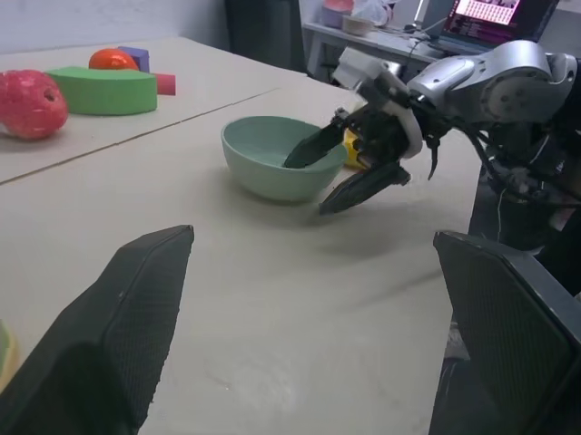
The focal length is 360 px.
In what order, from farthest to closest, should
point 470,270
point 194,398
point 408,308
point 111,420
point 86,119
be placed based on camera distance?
point 86,119
point 408,308
point 194,398
point 470,270
point 111,420

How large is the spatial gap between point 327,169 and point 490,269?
0.887 feet

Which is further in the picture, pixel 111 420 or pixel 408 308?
pixel 408 308

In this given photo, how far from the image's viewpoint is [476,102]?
316 millimetres

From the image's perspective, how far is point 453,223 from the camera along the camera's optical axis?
399 mm

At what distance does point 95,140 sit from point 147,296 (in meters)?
0.402

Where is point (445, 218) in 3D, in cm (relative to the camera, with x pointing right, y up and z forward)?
(17.7, 0.0, 40.4)

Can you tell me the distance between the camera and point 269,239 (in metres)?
0.319

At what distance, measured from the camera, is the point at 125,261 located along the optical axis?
2.81 inches

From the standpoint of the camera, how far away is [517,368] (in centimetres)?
6.5

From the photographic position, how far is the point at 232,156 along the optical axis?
1.098 feet

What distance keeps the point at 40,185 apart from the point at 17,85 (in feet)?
0.370

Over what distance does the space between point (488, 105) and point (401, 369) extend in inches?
9.39

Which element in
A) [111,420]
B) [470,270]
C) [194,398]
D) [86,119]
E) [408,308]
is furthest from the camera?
[86,119]

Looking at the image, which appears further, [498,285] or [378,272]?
[378,272]

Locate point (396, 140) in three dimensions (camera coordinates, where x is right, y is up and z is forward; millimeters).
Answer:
(95, 70, 316)

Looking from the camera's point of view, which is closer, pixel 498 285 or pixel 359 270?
pixel 498 285

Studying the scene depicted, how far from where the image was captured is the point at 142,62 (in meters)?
0.560

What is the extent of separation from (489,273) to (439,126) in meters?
0.289

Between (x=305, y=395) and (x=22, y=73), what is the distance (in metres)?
0.398

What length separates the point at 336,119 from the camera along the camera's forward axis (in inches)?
14.03

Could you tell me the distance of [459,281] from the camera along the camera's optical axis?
87 millimetres

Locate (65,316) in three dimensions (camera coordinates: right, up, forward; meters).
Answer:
(-0.038, -0.017, 0.061)
